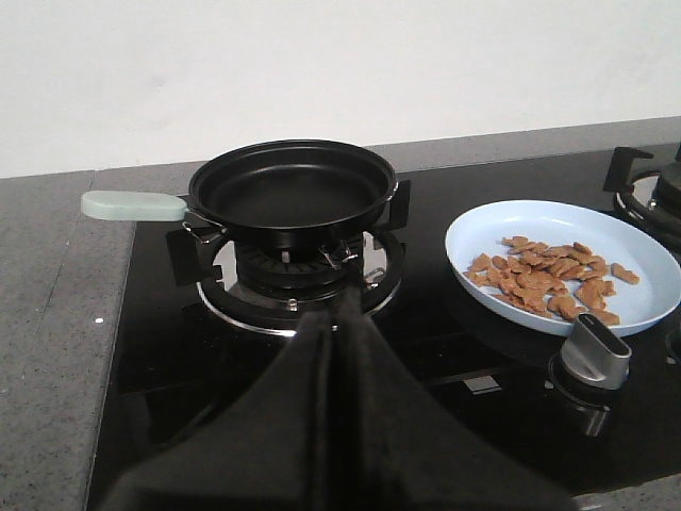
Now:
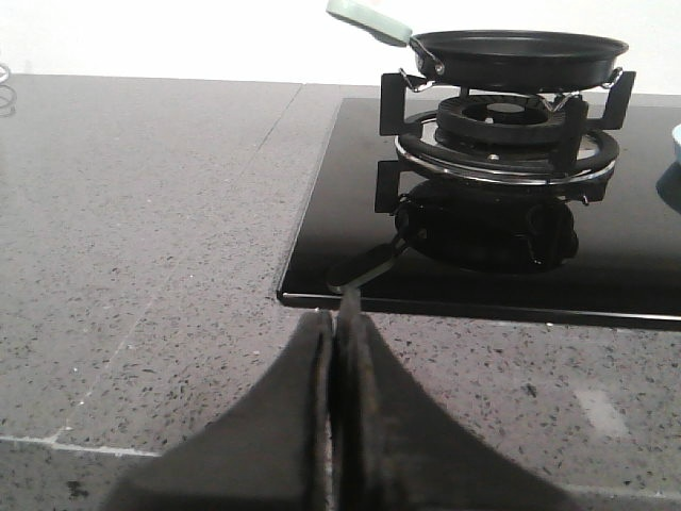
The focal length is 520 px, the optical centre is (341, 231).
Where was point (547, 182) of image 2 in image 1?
hidden
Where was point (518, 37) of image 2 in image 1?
[304, 148]
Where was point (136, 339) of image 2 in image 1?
out of view
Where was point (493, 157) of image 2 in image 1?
[292, 302]
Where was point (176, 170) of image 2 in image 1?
out of view
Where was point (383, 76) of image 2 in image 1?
[169, 234]
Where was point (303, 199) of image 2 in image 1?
[96, 408]
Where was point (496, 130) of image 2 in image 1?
[291, 277]
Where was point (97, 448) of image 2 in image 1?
out of view
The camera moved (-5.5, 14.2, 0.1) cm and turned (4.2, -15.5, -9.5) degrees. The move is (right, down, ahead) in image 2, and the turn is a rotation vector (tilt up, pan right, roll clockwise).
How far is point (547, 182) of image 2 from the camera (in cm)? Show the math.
Match in image 1: hidden, so can't triangulate
Depth ≈ 36.9 cm
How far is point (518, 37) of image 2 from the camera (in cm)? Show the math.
Match in image 1: (304, 148)
Lens distortion: small
Without the rotation = (304, 148) rotated by (-4.2, 15.5, 9.5) degrees = (457, 192)
Parallax in y = 192 − 37 = 155 px
Pixels from centre = 192 − 231 = -39 px
Depth = (focal length × move down − pixels from centre × move ahead) ÷ parallax = (520 × 14.2 − (-39) × 0.1) ÷ 155 = (7384 − (-3.9)) ÷ 155 = 7387.9 ÷ 155 = 47.7 cm
